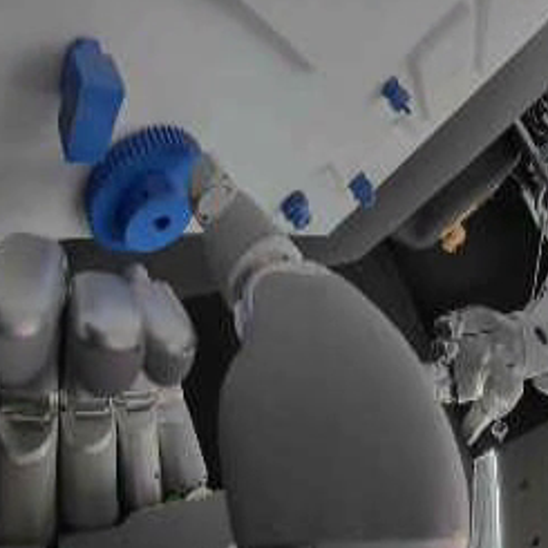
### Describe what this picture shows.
A grey robotic hand is close to a pale surface holding several blue plastic parts, including a large toothed wheel, with another robotic hand off to the right.

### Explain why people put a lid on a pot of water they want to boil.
A lid traps heat and steam, so the water boils sooner.

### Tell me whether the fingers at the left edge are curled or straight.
Curled

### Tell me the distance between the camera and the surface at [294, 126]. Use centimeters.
The camera sees the surface at [294, 126] at a depth of 17.0 cm.

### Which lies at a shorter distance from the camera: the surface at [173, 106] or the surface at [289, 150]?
Checking the surface at [173, 106] against the surface at [289, 150], the one with less depth is the surface at [173, 106].

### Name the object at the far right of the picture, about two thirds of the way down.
A robotic hand

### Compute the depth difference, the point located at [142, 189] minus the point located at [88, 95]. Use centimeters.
Taking the point located at [88, 95] as the reference, the point located at [142, 189] is farther away by 5.4 cm.

